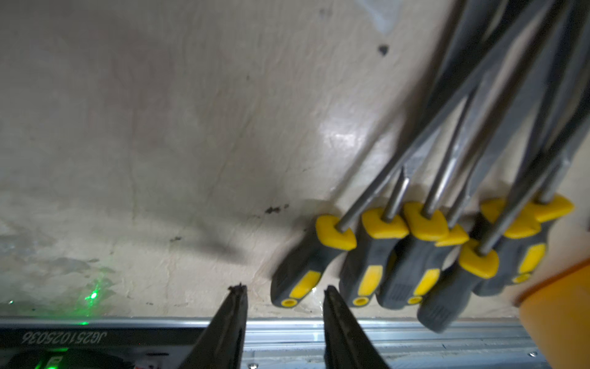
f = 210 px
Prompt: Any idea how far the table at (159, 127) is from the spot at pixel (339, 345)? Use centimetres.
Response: That's roughly 9.4cm.

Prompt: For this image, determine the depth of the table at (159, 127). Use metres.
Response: That's 0.060m.

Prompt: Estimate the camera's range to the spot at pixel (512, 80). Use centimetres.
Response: 6.0cm or so.

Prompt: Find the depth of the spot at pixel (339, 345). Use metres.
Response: Depth: 0.078m.

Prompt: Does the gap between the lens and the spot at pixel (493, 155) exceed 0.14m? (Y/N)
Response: N

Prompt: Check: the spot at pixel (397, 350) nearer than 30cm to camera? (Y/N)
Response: Y

